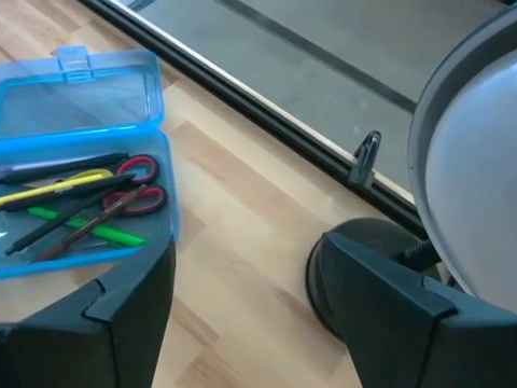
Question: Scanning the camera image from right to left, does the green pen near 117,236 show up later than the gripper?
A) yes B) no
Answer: A

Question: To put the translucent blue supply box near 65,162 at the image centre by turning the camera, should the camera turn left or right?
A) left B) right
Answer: A

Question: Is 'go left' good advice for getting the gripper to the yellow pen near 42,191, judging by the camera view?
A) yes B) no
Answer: A

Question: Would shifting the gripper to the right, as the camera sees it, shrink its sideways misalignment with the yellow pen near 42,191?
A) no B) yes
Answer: A

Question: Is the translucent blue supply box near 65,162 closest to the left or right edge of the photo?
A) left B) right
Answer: A

